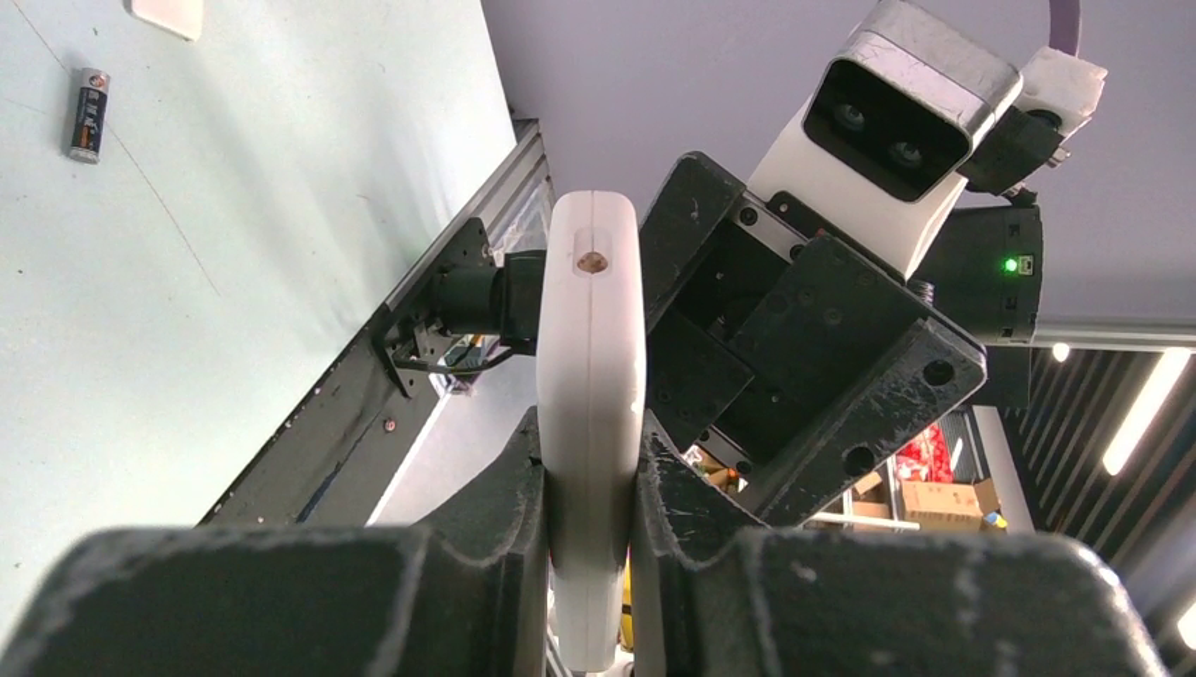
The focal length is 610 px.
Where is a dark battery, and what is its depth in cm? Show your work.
Position in the image: (93, 90)
Edge pixels: (82, 162), (96, 71)
Apparent size = sqrt((96 - 82)^2 + (162 - 71)^2) = 92 px
Real size ≈ 4.3 cm
Distance from the camera = focal length * real size / apparent size = 610 * 4.3 / 92 = 28.5 cm
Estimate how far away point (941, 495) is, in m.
3.768
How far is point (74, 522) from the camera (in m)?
0.282
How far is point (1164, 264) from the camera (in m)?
0.694
